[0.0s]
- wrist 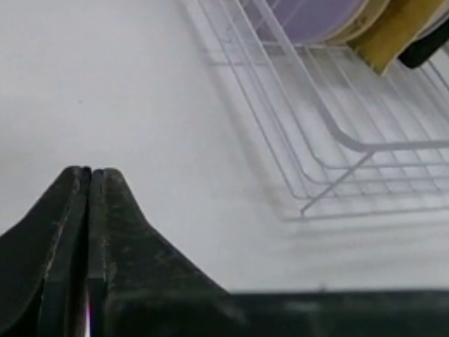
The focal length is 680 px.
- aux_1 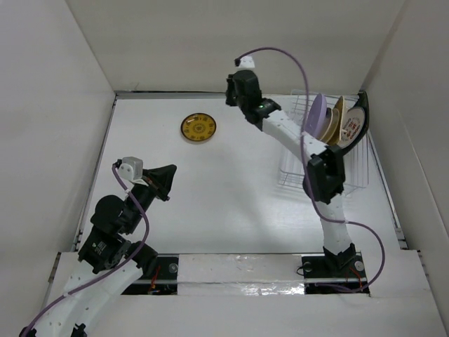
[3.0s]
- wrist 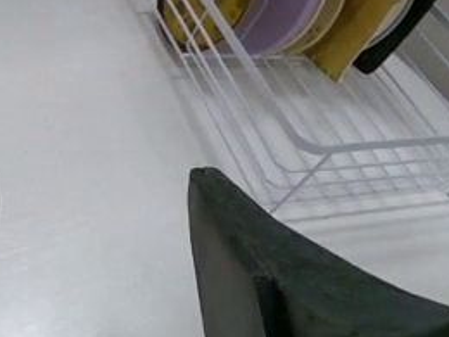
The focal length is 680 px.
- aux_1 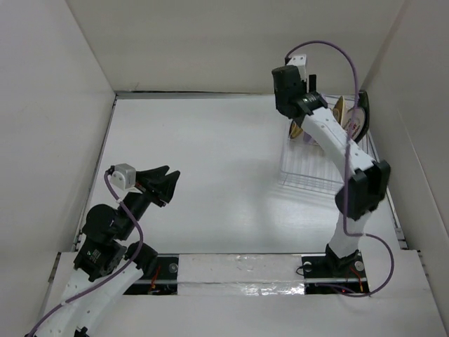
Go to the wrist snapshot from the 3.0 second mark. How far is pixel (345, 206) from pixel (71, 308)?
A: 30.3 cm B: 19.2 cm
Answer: A
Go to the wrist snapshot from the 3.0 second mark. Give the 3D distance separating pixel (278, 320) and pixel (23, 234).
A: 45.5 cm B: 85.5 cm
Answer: A
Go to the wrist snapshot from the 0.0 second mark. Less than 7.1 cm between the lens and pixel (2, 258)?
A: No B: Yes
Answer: A
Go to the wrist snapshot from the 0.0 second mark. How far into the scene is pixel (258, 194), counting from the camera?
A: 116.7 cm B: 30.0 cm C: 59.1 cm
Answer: C
